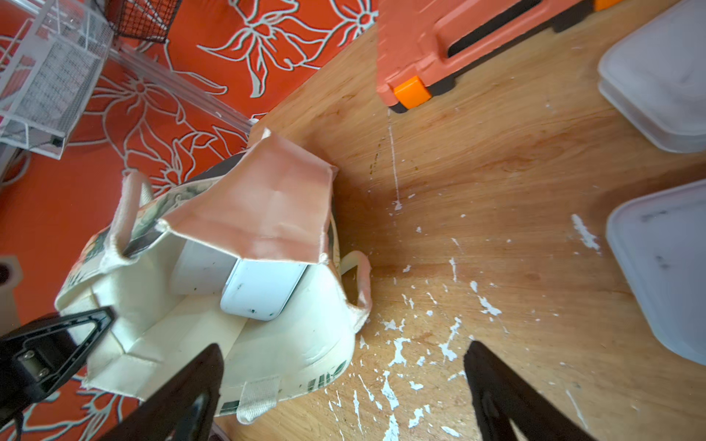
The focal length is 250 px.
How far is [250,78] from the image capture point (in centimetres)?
66.5

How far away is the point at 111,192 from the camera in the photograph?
1.873 feet

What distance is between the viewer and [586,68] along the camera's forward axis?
218 millimetres

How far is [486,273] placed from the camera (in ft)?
0.75

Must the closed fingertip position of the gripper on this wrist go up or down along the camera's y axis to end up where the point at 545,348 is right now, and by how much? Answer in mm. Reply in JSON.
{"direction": "down", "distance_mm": 44}

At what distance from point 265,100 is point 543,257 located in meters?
0.75

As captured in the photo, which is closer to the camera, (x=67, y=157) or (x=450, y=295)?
(x=450, y=295)

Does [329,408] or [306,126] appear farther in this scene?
[306,126]

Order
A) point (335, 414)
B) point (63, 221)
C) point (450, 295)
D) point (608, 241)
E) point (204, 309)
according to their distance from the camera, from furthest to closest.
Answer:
point (63, 221) → point (204, 309) → point (335, 414) → point (450, 295) → point (608, 241)

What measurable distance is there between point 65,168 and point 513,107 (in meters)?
0.81

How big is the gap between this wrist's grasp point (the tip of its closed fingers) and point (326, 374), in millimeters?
190

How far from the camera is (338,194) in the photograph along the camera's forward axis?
40.8cm

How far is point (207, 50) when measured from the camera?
0.60m

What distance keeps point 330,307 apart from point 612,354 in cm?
25.0

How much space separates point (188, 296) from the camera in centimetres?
36.1

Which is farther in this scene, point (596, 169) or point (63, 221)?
point (63, 221)

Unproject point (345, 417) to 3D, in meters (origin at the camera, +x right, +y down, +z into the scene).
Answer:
(0.000, 0.220, 0.287)

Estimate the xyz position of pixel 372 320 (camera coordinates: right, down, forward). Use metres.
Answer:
(0.033, 0.120, 0.301)

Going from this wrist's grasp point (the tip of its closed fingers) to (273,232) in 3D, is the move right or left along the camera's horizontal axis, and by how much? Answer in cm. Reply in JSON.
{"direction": "left", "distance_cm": 6.5}

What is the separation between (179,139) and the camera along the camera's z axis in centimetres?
69.1

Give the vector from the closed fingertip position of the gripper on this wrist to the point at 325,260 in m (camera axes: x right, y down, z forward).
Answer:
(-0.016, -0.017, 0.102)

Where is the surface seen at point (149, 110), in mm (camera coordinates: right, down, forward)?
(-515, -255, 649)

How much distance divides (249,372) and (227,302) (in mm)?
102

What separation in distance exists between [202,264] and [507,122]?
0.42m

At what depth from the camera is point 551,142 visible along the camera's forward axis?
8.72 inches

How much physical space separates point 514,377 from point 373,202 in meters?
0.28

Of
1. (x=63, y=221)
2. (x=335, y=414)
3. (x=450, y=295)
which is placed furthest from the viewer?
(x=63, y=221)
